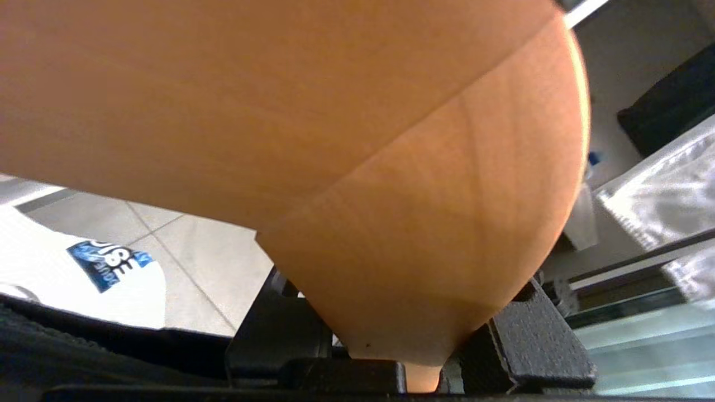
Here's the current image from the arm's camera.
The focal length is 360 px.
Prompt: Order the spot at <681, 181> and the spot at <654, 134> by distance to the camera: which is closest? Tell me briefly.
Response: The spot at <681, 181> is nearer.

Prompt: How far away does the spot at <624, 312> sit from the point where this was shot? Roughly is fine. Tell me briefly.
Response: 1.4 metres.

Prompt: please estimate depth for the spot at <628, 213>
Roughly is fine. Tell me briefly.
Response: The camera is 0.7 metres from the spot at <628, 213>.

